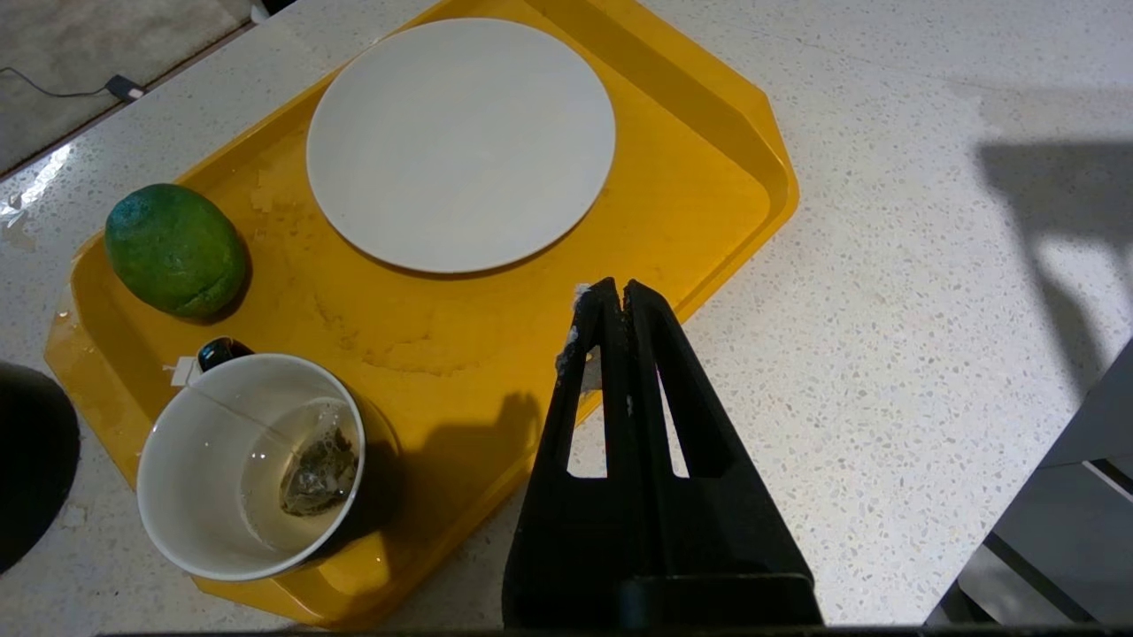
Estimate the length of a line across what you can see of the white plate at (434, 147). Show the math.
Physical span ≈ 20.2 cm
Edge pixels: (307, 162), (614, 128)
Span in pixels = sqrt((614 - 307)^2 + (162 - 128)^2) = 309 px
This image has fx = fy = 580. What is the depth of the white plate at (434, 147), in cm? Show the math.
Distance = focal length * physical span / span in pixels = 580 * 20.2 / 309 = 37.9 cm
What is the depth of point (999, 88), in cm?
42.5
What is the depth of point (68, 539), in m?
0.307
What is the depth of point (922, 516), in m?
0.313
